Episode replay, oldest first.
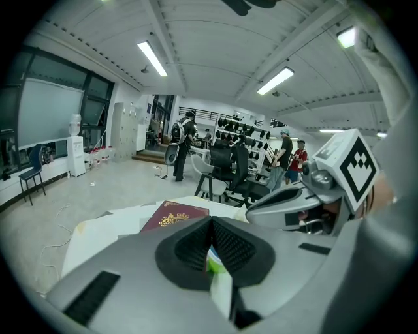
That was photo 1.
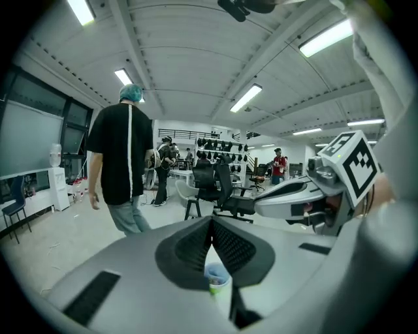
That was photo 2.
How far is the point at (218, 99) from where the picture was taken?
8.1 ft
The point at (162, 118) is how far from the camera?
11.2 ft
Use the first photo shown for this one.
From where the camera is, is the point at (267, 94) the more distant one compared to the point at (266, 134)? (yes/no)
no
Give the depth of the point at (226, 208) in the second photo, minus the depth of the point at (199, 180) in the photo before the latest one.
0.9 ft
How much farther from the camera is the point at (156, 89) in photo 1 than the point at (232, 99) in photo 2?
1.8 ft
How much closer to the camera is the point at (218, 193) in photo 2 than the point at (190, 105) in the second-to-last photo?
7.9 ft
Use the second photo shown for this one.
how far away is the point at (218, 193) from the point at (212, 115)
9.6 ft
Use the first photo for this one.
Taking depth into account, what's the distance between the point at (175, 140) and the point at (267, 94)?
10.1 ft
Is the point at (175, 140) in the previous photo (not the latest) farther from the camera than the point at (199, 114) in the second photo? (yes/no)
no
